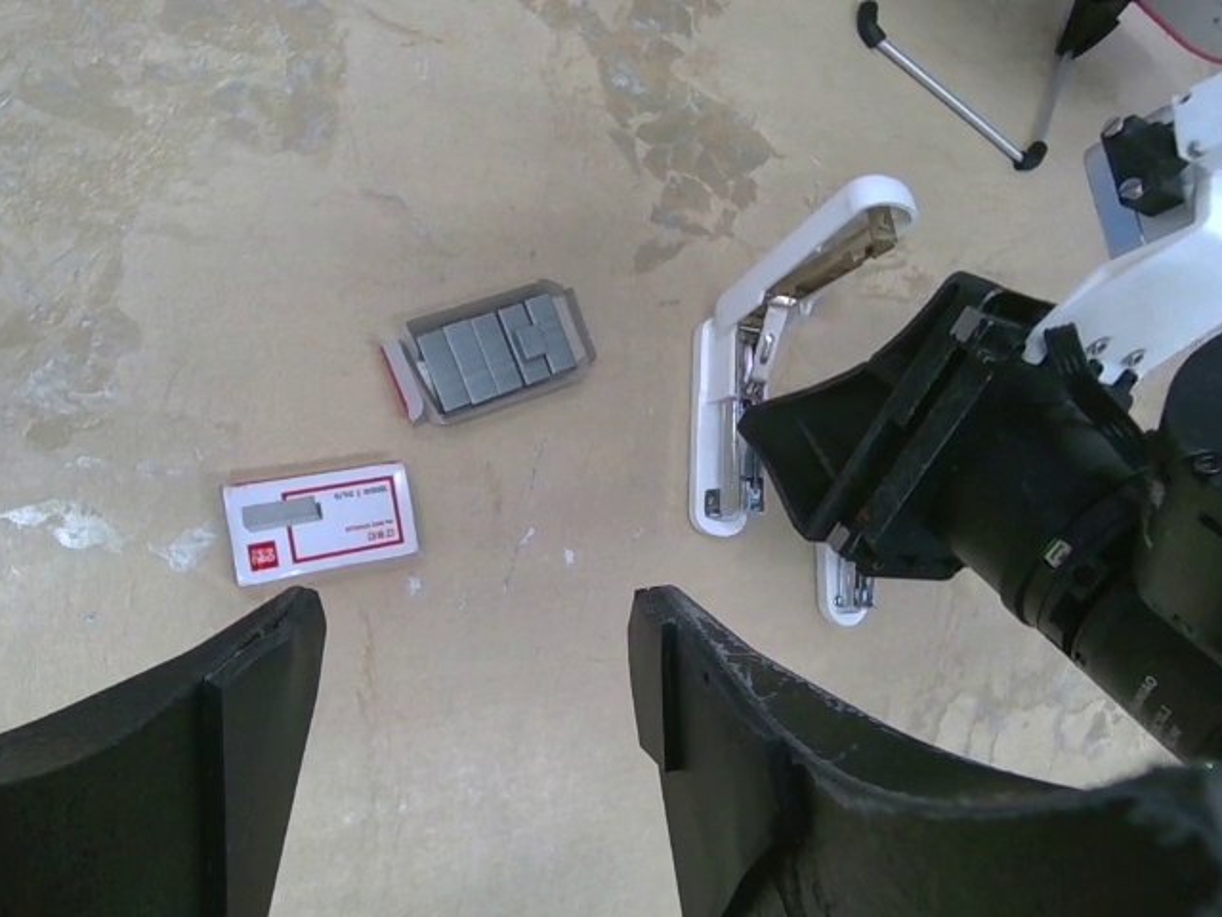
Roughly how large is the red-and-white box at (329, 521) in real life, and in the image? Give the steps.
Actual size ~ 6.8 cm
Edges: (229, 536), (412, 510)
Size in pixels = sqrt((412 - 229)**2 + (536 - 510)**2) = 185 px
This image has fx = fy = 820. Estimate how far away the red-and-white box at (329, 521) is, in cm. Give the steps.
Depth = focal length * actual size / size in pixels = 820 * 6.8 / 185 = 30.1 cm
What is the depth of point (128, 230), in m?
0.305
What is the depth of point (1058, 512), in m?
0.220
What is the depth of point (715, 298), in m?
0.410
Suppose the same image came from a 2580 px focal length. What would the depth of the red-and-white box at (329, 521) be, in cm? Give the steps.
Depth = focal length * actual size / size in pixels = 2580 * 6.8 / 185 = 94.8 cm
